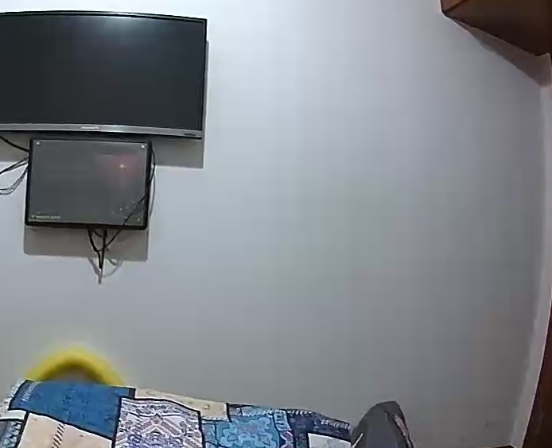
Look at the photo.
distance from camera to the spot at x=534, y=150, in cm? 217 cm
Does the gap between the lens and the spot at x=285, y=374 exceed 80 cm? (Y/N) Y
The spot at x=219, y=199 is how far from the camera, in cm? 167 cm
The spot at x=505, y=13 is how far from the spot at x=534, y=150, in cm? 67 cm
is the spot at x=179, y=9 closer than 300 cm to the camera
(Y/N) Y
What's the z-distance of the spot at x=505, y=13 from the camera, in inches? 74 in
